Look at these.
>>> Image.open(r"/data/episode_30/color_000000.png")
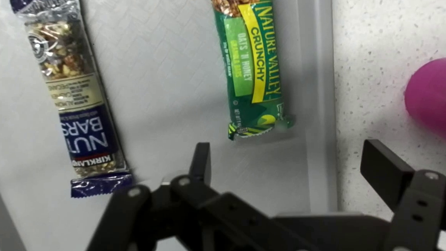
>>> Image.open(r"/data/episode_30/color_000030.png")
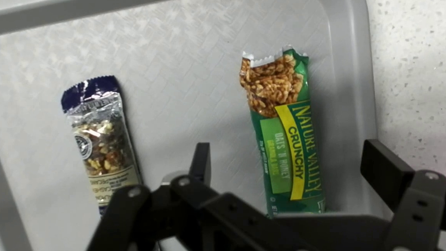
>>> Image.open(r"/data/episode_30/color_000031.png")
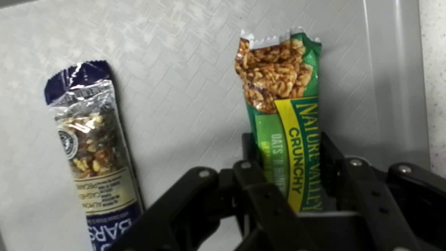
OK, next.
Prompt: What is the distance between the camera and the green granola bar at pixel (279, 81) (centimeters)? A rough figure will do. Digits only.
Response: 14

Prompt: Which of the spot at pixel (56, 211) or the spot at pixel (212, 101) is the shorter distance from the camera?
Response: spot at pixel (212, 101)

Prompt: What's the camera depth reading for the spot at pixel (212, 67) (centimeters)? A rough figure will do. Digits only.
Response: 17

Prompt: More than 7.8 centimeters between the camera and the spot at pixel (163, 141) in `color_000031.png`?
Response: yes

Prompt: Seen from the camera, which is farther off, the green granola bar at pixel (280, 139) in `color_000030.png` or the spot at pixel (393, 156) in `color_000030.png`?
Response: green granola bar at pixel (280, 139) in `color_000030.png`

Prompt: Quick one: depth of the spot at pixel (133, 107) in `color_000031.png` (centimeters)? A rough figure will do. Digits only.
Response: 18

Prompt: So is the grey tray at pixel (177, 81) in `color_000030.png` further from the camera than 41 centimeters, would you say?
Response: no

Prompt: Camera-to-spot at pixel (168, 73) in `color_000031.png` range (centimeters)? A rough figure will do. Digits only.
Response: 17

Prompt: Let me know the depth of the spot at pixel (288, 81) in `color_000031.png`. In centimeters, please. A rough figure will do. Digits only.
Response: 14

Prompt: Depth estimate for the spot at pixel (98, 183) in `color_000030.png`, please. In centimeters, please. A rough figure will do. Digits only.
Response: 21

